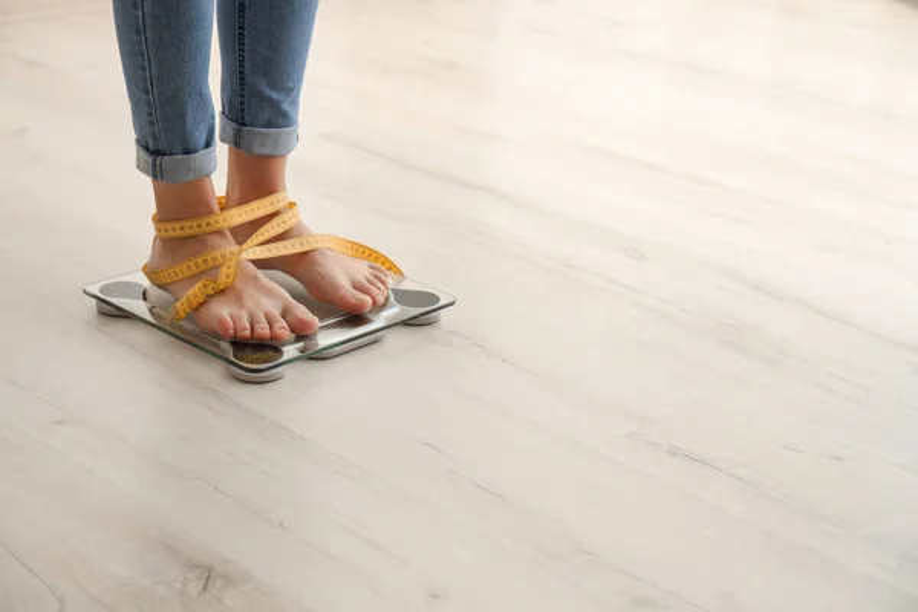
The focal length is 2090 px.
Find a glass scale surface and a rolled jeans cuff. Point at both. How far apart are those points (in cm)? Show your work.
Glass scale surface: at (273, 352), depth ≈ 232.3 cm
Rolled jeans cuff: at (178, 164), depth ≈ 232.7 cm
Gap across the image ≈ 23.5 cm
Depth gap = 232.7 - 232.3 = 0.4 cm
Distance = sqrt(gap across the image^2 + depth gap^2) = sqrt(23.5^2 + 0.4^2) = 23.5 cm
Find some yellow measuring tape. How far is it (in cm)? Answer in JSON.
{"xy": [245, 248], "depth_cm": 239.5}
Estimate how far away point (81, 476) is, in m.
2.114
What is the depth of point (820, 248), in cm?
276.8
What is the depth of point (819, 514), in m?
2.098
